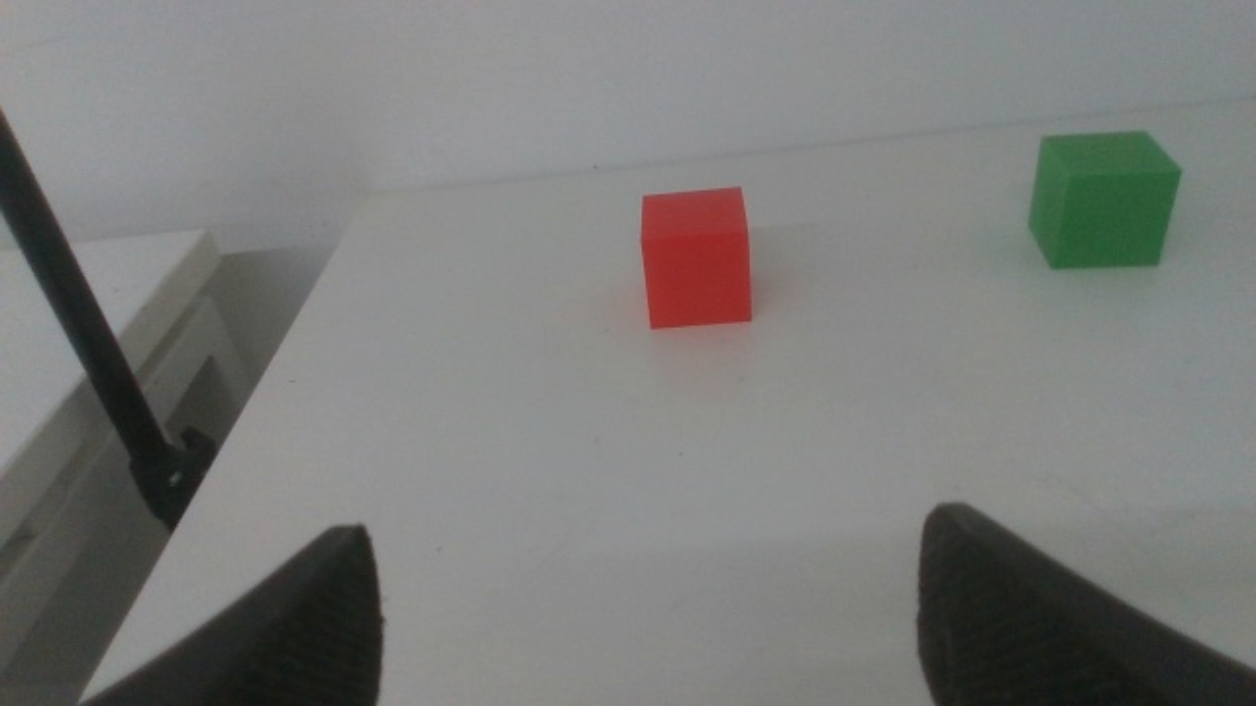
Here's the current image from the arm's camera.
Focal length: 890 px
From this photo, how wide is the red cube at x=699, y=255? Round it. 5 centimeters.
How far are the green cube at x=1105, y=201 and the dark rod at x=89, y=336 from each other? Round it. 49 centimeters.
